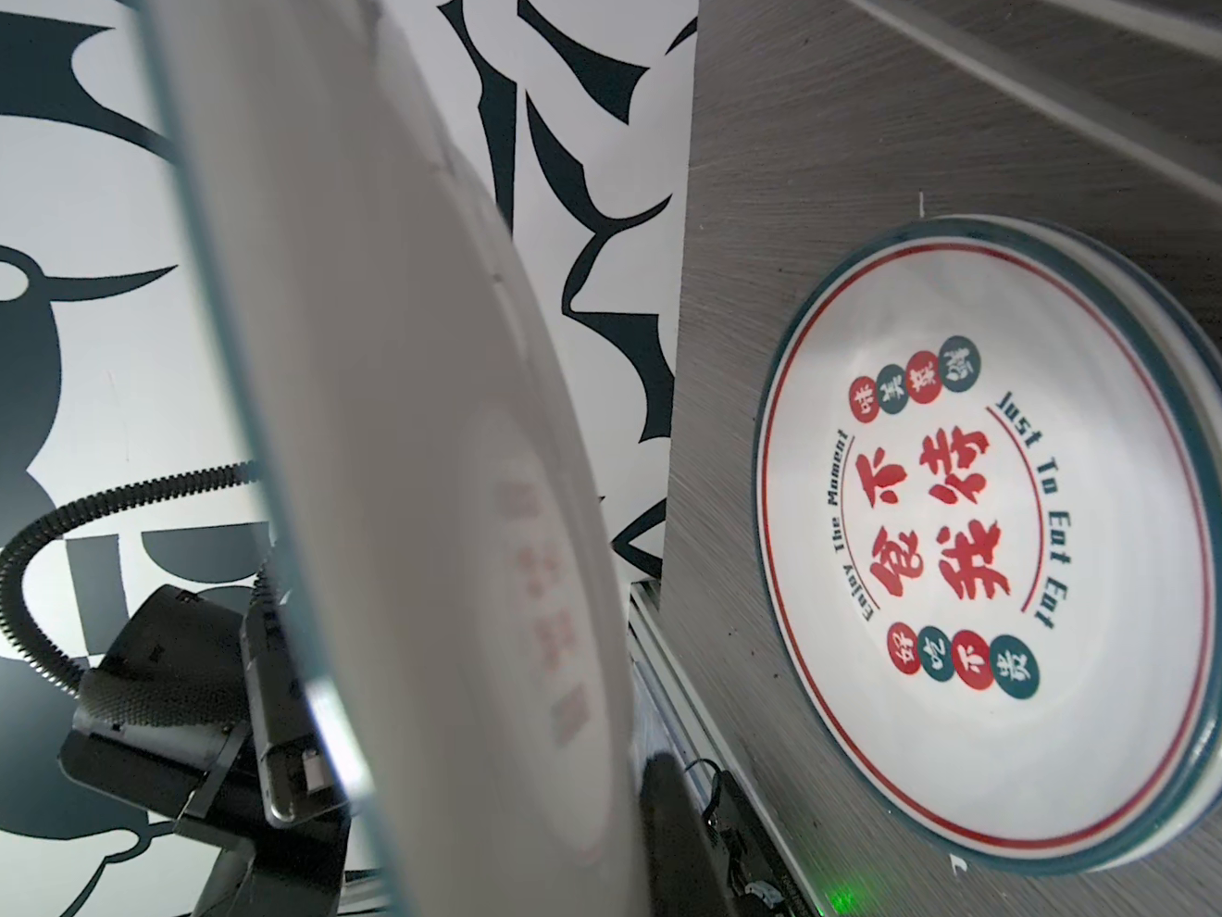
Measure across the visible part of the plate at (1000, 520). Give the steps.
Real span ~ 17.8 cm
Opposite edges: (983, 858), (1016, 225)
Span in pixels = sqrt((1016 - 983)**2 + (858 - 225)**2) = 634 px
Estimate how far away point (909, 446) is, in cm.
23.5
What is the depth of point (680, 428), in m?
0.504
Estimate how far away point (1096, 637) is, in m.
0.168
